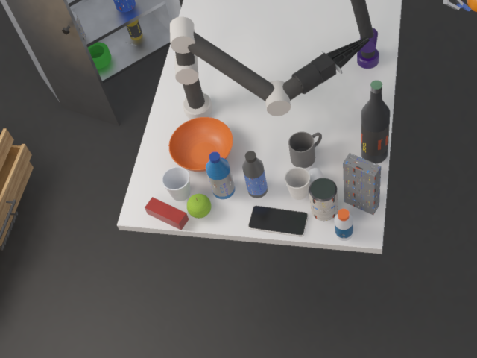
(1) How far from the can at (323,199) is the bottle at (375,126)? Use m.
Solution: approx. 0.24 m
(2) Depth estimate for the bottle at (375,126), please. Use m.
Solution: approx. 1.95 m
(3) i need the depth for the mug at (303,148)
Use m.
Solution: approx. 2.15 m
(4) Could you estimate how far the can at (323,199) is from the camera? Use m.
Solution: approx. 1.92 m
